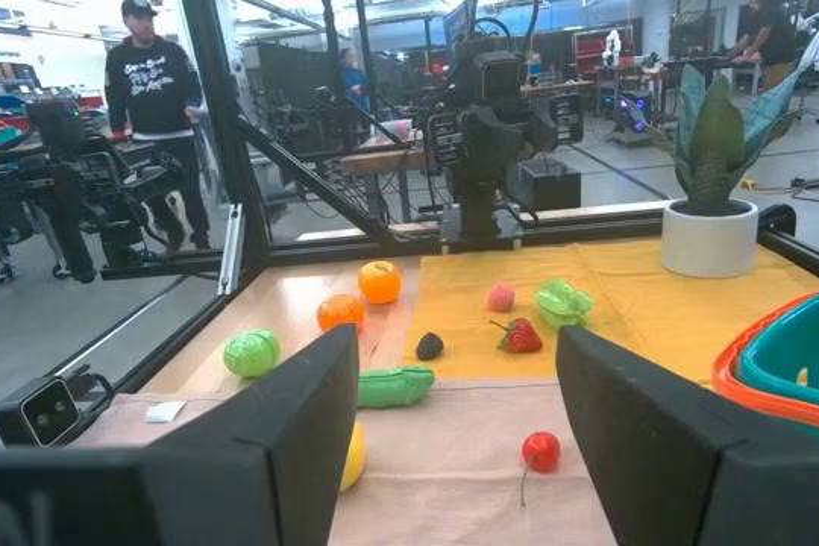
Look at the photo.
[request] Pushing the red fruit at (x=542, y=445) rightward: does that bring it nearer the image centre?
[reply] No.
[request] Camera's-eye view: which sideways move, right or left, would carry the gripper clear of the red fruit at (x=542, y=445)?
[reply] Left.
